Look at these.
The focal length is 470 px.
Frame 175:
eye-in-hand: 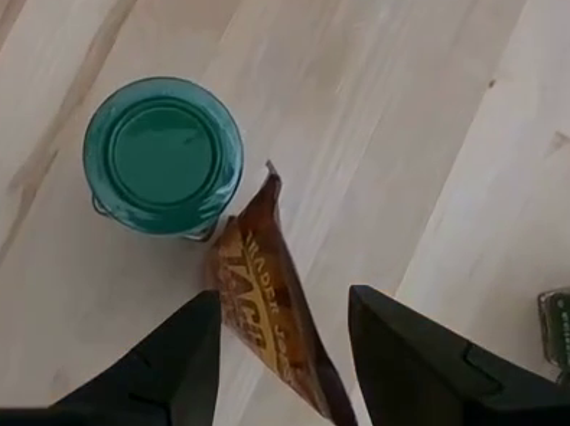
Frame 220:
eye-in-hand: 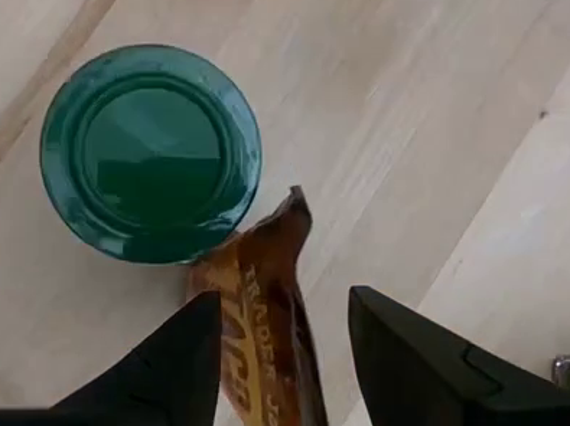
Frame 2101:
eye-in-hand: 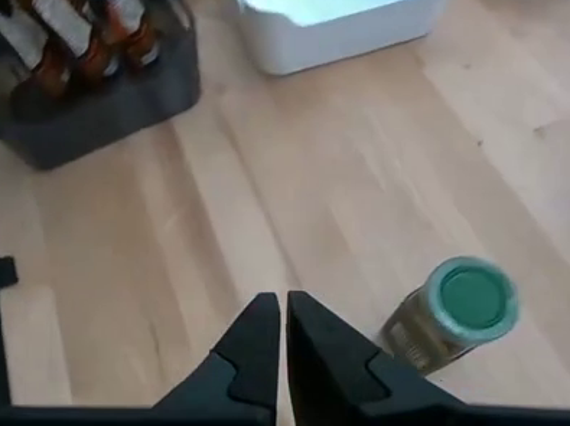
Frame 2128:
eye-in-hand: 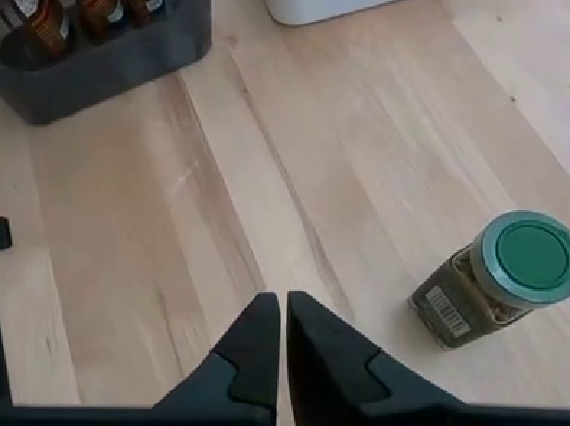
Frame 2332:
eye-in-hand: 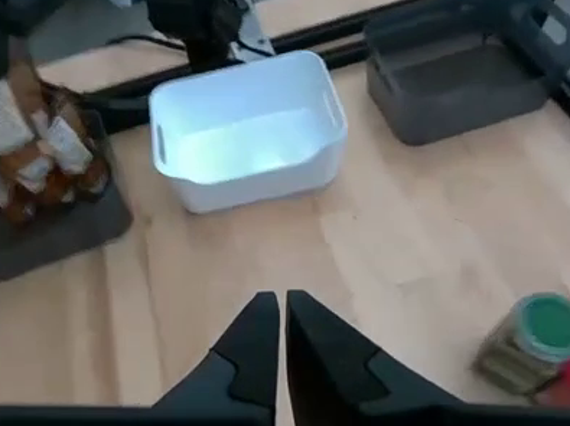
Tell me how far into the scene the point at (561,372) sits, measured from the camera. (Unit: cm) 34 centimeters.
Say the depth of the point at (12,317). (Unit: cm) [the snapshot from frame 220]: 18 centimeters.
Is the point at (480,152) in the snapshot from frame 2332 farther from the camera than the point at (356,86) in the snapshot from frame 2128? Yes.
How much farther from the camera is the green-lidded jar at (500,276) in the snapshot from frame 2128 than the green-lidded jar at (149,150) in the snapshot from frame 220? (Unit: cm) 12 centimeters.
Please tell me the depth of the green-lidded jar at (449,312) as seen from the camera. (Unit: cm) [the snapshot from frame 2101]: 24 centimeters.
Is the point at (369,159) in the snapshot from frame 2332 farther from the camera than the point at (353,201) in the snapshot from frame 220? Yes.
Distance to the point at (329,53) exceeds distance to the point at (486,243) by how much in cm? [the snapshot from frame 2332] 15 centimeters.
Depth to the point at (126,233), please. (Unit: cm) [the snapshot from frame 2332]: 51 centimeters.
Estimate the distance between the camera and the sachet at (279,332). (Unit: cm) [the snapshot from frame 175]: 14 centimeters.
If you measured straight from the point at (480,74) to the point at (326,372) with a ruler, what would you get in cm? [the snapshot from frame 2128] 39 centimeters.
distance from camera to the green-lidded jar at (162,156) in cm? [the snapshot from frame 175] 13 centimeters.
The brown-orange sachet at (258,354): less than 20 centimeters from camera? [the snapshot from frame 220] Yes.
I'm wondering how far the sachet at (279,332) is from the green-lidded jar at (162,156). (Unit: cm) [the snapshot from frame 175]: 6 centimeters.
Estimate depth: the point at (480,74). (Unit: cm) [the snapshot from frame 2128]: 40 centimeters.
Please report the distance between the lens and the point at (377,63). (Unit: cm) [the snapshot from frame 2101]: 46 centimeters.
